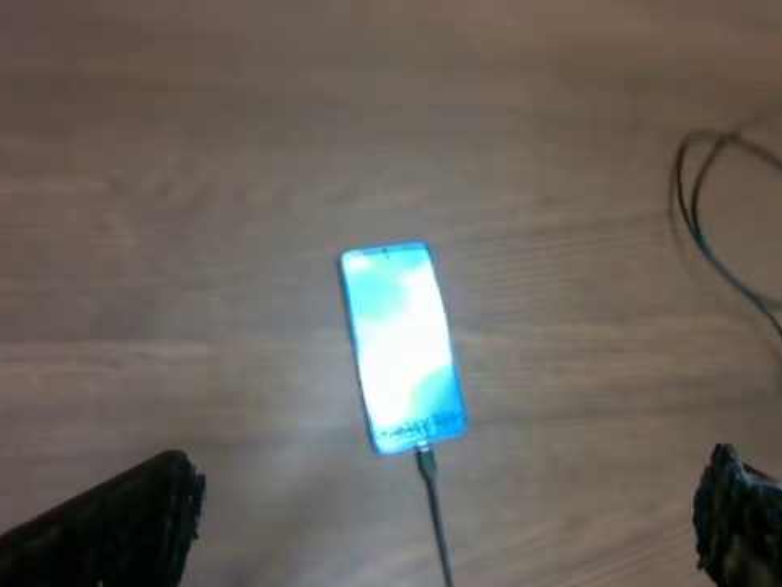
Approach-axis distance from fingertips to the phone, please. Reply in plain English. 297 millimeters forward.
